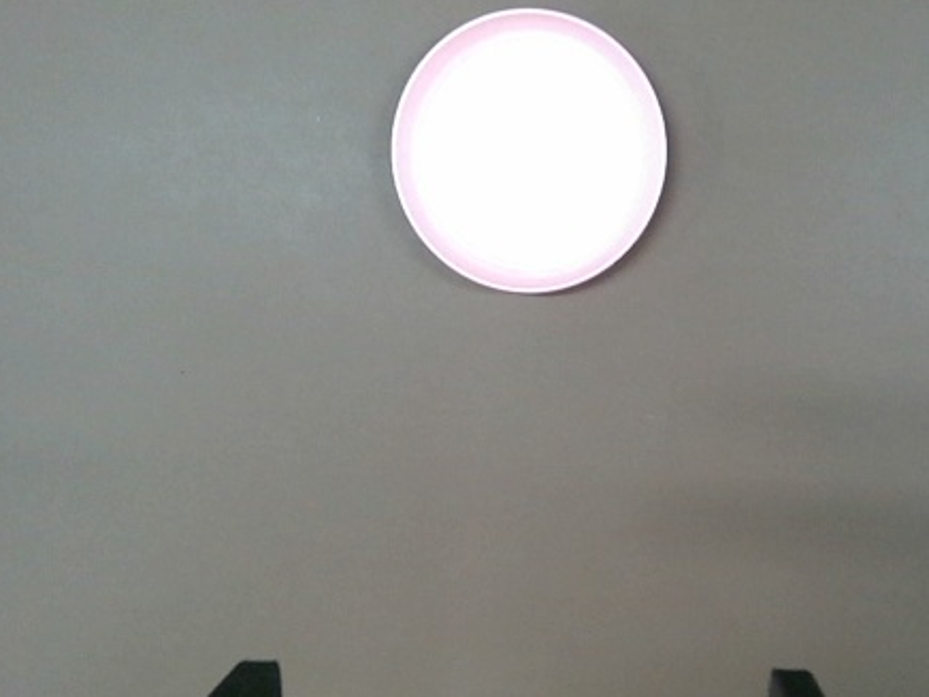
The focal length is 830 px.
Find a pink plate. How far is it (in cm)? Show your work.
Location: (531, 128)
Edges: (529, 9), (529, 290)
Size in pixels = 290 - 9 = 281 px
Real size: about 19.7 cm
Depth = focal length * real size / size in pixels = 830 * 19.7 / 281 = 58.2 cm
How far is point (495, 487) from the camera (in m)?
0.663
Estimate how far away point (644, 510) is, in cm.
66.4
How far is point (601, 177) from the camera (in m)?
0.612
